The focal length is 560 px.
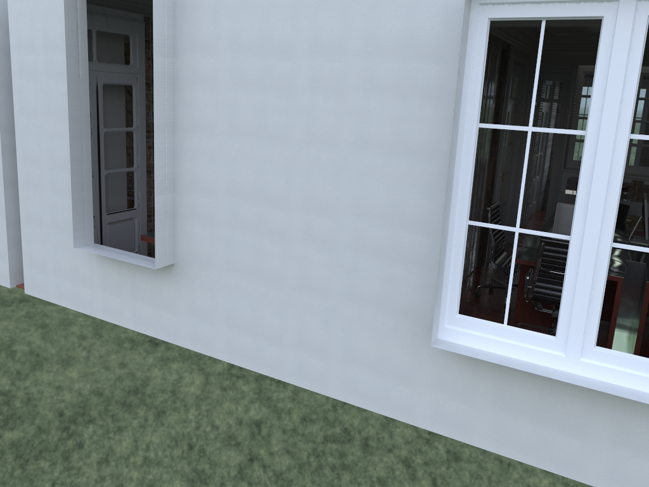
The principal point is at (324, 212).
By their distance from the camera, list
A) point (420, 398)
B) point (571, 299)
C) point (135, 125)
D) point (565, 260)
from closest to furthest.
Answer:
point (571, 299)
point (420, 398)
point (565, 260)
point (135, 125)

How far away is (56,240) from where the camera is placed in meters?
5.20

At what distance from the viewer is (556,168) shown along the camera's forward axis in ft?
26.7

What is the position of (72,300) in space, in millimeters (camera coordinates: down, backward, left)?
(819, -5217, 2342)

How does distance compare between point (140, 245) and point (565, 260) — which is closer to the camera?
point (565, 260)

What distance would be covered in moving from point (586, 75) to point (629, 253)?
145 inches

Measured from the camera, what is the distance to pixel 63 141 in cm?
494

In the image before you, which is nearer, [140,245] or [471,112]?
[471,112]

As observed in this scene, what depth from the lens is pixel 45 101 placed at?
16.3ft

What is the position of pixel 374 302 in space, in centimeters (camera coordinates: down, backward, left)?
(59, -368, -33)

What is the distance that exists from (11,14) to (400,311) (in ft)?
14.1

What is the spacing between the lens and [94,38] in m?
5.44

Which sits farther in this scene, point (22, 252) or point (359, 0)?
point (22, 252)

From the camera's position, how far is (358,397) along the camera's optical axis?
385 cm

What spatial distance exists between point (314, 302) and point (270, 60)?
5.52ft

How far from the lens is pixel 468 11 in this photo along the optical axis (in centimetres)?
294

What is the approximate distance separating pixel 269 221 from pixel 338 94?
1032mm

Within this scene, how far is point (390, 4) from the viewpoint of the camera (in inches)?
131

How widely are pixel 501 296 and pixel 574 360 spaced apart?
10.7 feet

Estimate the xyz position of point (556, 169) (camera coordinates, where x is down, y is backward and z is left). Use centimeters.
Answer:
(-62, -813, -336)

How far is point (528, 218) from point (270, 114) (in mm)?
7536

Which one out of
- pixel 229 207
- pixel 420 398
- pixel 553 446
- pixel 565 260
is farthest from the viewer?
pixel 565 260

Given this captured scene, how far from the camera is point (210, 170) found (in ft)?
13.7
